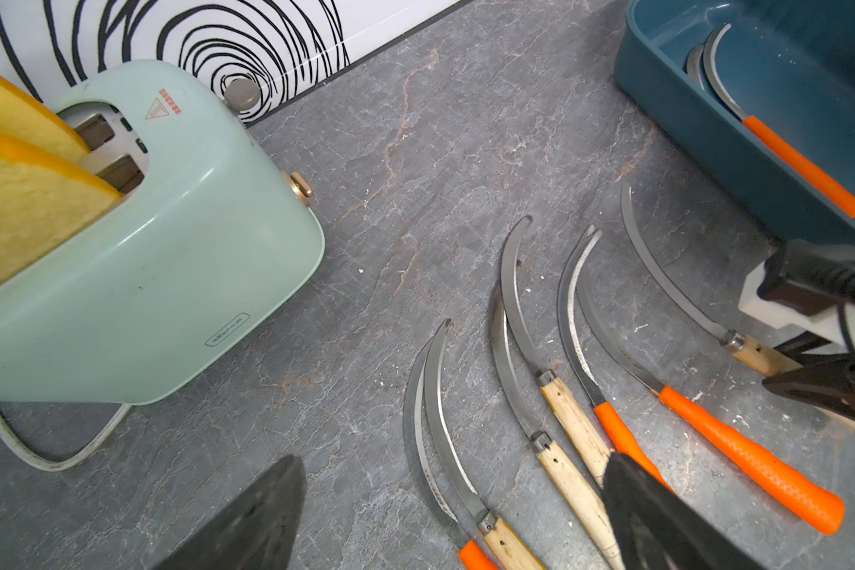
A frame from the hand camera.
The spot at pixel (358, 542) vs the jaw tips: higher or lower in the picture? lower
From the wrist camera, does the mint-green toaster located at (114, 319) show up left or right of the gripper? left
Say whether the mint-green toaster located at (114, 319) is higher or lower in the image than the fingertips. higher
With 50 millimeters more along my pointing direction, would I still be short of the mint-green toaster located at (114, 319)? yes
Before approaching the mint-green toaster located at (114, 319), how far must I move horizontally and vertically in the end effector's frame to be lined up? 213 millimeters to the left, 25 millimeters down
